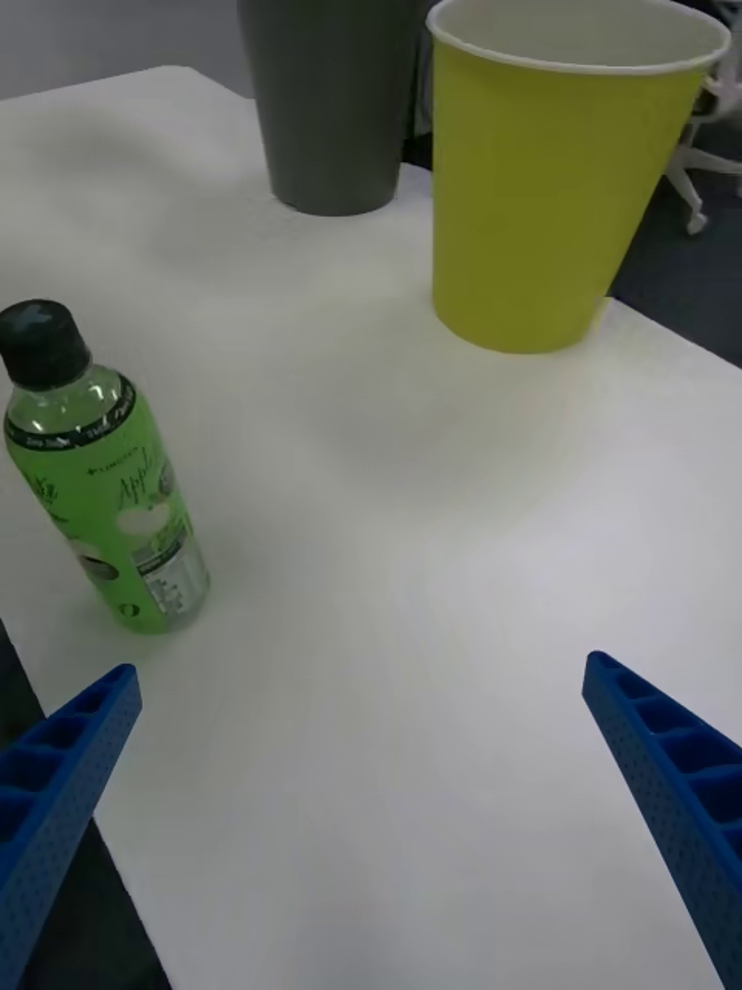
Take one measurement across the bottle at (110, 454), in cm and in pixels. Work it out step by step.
True span: about 6.0 cm
Endpoints: (40, 500), (156, 425)
Apparent span = sqrt((156 - 40)^2 + (500 - 425)^2) = 138 px
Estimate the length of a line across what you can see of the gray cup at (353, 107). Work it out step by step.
True span: about 16.6 cm
Endpoints: (257, 107), (408, 107)
Apparent span = 408 - 257 = 151 px
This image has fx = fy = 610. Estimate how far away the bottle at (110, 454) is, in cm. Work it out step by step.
Distance = focal length * true span / apparent span = 610 * 6.0 / 138 = 26.5 cm
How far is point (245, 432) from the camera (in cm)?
48.3
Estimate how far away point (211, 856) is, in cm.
29.3
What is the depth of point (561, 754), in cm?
32.8
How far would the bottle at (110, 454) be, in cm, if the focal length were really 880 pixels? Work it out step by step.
Distance = focal length * true span / apparent span = 880 * 6.0 / 138 = 38.3 cm
